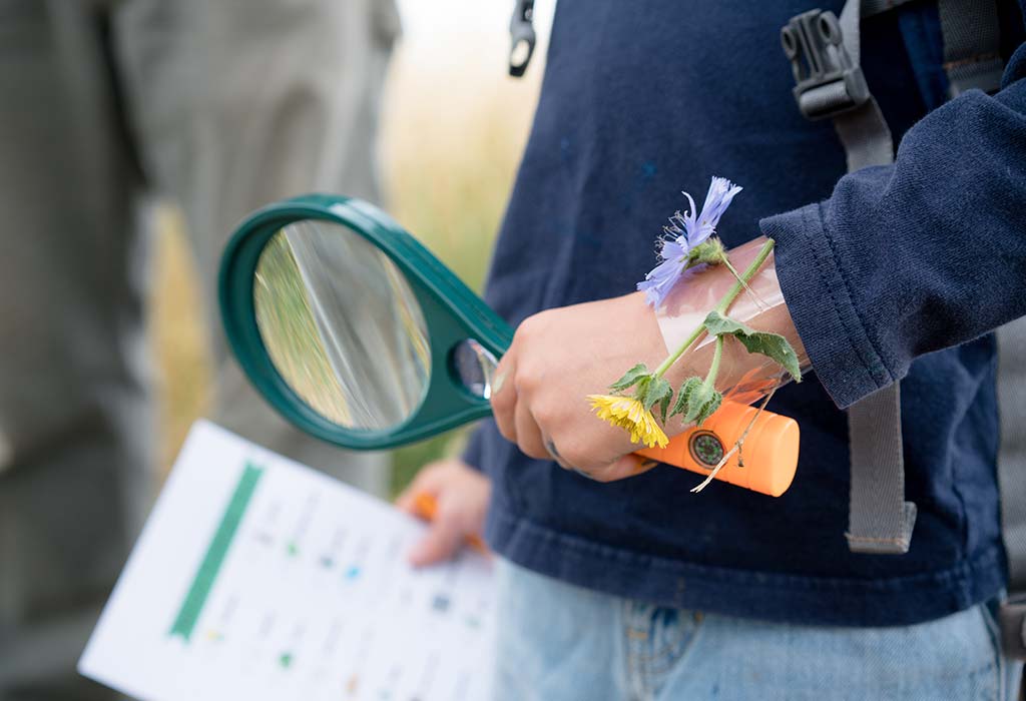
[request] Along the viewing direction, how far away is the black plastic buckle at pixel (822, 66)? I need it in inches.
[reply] The camera sees the black plastic buckle at pixel (822, 66) at a depth of 18.9 inches.
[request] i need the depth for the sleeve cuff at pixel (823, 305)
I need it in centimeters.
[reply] The range from the camera to the sleeve cuff at pixel (823, 305) is 43.9 centimeters.
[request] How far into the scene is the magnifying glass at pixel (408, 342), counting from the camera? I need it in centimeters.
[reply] The magnifying glass at pixel (408, 342) has a depth from the camera of 58.7 centimeters.
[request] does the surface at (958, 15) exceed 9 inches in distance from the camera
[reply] Yes
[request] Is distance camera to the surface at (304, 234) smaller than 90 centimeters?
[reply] Yes
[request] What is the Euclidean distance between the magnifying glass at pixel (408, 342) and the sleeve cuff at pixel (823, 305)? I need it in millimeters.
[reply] The estimated distance from the sleeve cuff at pixel (823, 305) to the magnifying glass at pixel (408, 342) is 198 millimeters.
